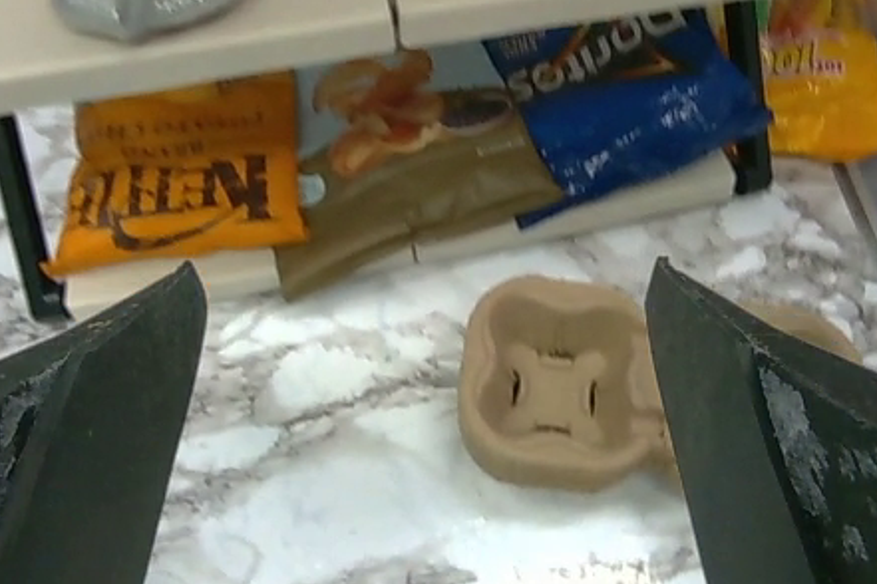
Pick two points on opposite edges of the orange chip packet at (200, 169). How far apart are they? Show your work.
Physical span: about 14.8 cm
Edge pixels: (71, 189), (295, 156)
Apparent span = sqrt((295 - 71)^2 + (189 - 156)^2) = 226 px
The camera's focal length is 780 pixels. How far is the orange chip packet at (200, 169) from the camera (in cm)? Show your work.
Distance from the camera = focal length * physical span / apparent span = 780 * 14.8 / 226 = 51.1 cm
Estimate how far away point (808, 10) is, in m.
0.59
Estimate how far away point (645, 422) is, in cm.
40.5
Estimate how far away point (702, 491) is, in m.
0.12
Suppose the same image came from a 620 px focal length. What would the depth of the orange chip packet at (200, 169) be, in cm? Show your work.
Distance from the camera = focal length * physical span / apparent span = 620 * 14.8 / 226 = 40.6 cm
